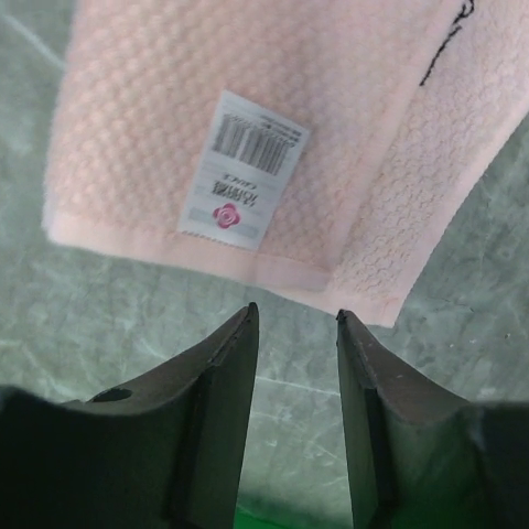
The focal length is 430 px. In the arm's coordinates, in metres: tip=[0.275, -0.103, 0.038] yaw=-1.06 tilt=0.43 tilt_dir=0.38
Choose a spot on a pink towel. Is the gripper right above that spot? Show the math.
Pink towel: at (398, 149)
Where the gripper would land: (296, 279)
Error right in the picture: about 0.037 m
Error up in the picture: about 0.052 m
Picture right, in the arm's axes = (cos(yaw), sin(yaw)) = (cos(-1.06), sin(-1.06)) = (0.489, -0.872)
Picture up, in the arm's axes = (-sin(yaw), cos(yaw)) = (0.872, 0.489)
Move = error right * picture right + error up * picture up = 0.037 * (0.489, -0.872) + 0.052 * (0.872, 0.489) = (0.063, -0.007) m
New position = tip + move = (0.275, -0.103) + (0.063, -0.007) = (0.338, -0.110) m
Distance to move = sqrt(0.063^2 + (-0.007)^2) = 0.063 m
Lined up (within 0.02 m)? 0.063 >= 0.02, so no
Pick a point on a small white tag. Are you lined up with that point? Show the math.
Small white tag: at (254, 148)
Where the gripper would land: (296, 279)
Error right in the picture: about -0.015 m
Error up in the picture: about 0.053 m
Picture right, in the arm's axes = (cos(yaw), sin(yaw)) = (cos(-1.06), sin(-1.06)) = (0.489, -0.872)
Picture up, in the arm's axes = (-sin(yaw), cos(yaw)) = (0.872, 0.489)
Move = error right * picture right + error up * picture up = -0.015 * (0.489, -0.872) + 0.053 * (0.872, 0.489) = (0.039, 0.039) m
New position = tip + move = (0.275, -0.103) + (0.039, 0.039) = (0.314, -0.064) m
Distance to move = sqrt(0.039^2 + 0.039^2) = 0.055 m
Lined up (within 0.02 m)? 0.055 >= 0.02, so no
